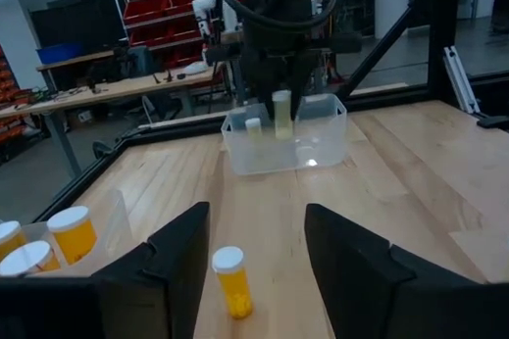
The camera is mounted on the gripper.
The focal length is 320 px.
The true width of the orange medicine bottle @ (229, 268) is 0.021 m.
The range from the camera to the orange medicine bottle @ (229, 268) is 0.255 m.
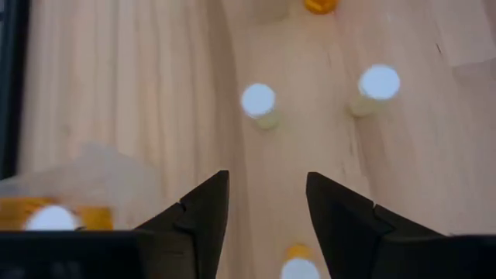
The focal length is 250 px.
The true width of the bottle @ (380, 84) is 0.027 m.
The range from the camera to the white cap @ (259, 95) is 0.201 m.
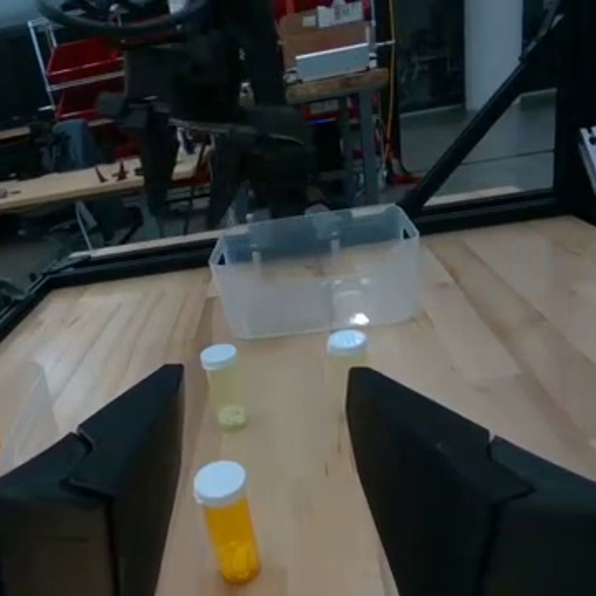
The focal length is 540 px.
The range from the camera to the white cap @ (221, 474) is 0.269 m.
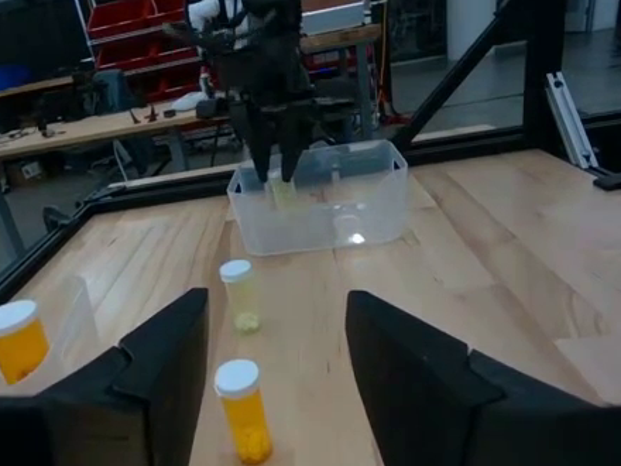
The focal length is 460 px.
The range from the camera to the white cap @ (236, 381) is 0.260 m.
